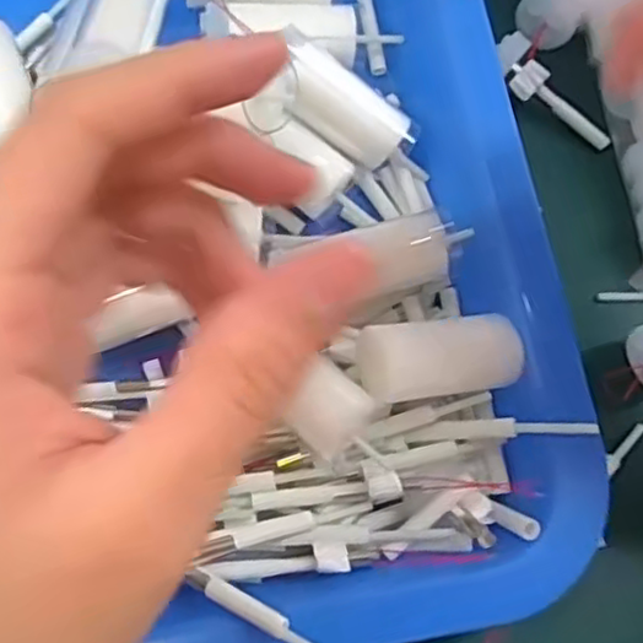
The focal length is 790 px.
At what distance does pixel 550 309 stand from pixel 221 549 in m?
0.107

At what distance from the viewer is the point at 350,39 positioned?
245mm

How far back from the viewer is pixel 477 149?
9.05 inches

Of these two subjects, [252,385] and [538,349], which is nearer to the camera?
[252,385]

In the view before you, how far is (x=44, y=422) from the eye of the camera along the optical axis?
0.121 meters

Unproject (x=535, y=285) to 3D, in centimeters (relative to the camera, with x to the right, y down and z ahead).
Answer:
(5.8, -1.0, 21.9)

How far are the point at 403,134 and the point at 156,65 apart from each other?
122mm

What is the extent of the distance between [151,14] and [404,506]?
15.5 cm

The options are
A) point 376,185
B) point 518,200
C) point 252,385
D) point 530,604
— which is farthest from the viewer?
point 376,185

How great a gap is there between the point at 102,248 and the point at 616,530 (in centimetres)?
17.8

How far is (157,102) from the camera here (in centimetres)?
12.9

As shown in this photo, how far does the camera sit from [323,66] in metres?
0.229

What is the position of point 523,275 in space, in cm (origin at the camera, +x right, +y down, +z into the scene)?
(5.5, -1.3, 22.0)

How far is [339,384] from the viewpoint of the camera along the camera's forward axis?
20.5cm

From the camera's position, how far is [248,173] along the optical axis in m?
0.155

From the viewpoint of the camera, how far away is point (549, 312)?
0.714ft

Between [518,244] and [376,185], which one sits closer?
[518,244]

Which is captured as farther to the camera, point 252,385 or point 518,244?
point 518,244

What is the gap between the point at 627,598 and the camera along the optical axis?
0.788ft

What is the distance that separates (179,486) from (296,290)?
1.40 inches

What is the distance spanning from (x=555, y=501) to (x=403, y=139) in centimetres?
11.0

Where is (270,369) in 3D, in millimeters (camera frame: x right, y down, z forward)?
(-8, 8, 124)

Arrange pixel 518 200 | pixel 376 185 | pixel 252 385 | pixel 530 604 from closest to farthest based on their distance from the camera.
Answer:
pixel 252 385, pixel 530 604, pixel 518 200, pixel 376 185
